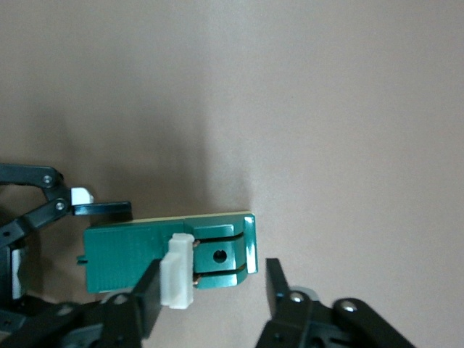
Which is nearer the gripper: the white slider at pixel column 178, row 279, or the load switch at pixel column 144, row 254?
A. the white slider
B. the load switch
A. the white slider
